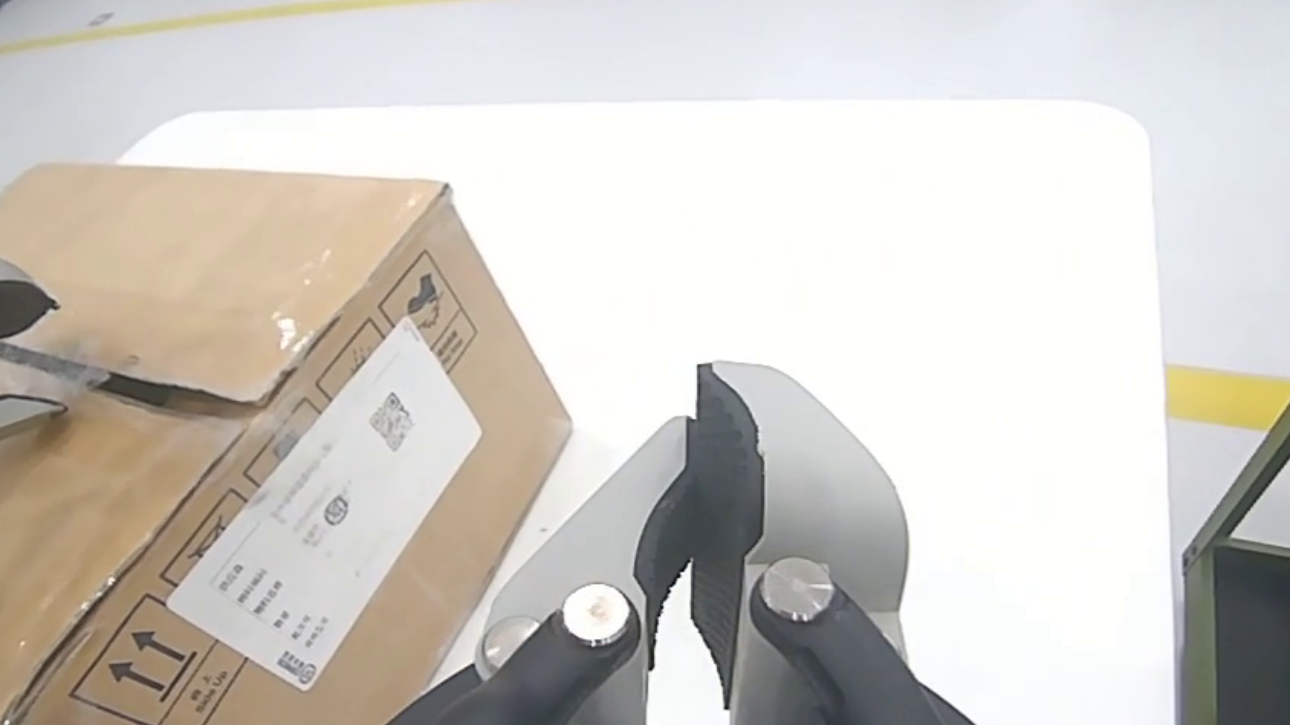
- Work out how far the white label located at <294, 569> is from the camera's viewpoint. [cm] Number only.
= 26.7
